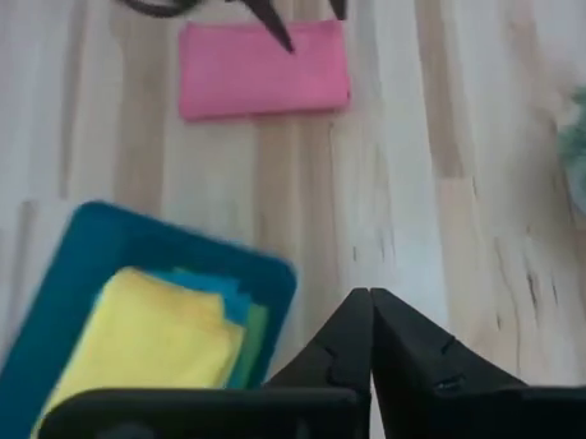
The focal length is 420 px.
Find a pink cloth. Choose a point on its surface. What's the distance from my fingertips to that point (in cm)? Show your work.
Where the fingertips would meet: pixel (369, 302), depth ≈ 10.9 cm
Pink cloth: pixel (245, 78), depth ≈ 40.6 cm
Ahead = object depth - fingertip depth = 40.6 - 10.9 = 29.7 cm
Right of the fingertips ≈ -9.2 cm
Down from the fingertips ≈ -16.9 cm
Straight-line distance = √(ahead² + right² + down²) = √(29.7² + (-9.2)² + (-16.9)²) = 35.4 cm
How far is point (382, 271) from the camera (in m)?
0.381
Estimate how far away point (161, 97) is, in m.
0.420
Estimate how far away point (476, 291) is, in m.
0.378
